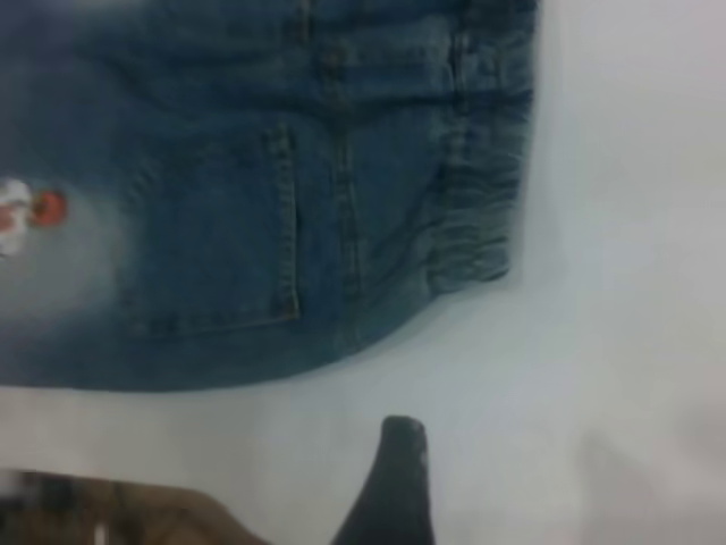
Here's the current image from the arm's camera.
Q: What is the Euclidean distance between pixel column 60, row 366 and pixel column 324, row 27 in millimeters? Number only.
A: 268
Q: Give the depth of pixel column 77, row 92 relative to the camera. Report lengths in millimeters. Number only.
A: 474
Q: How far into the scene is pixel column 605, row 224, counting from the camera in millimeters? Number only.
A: 350
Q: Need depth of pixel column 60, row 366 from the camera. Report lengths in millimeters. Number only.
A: 443
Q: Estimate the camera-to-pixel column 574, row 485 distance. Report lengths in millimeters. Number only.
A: 333
